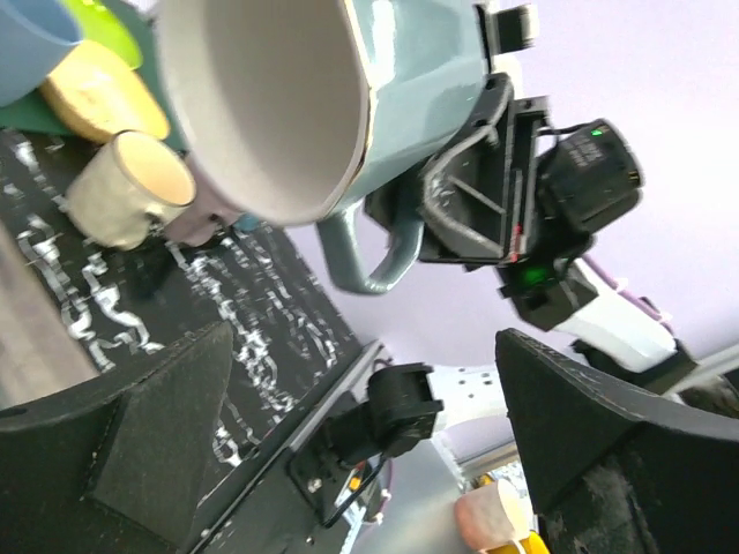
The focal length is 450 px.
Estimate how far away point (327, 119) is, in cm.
14.6
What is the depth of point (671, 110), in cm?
65.1
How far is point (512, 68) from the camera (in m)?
0.276
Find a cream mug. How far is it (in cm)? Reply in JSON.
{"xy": [136, 184], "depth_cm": 39.1}
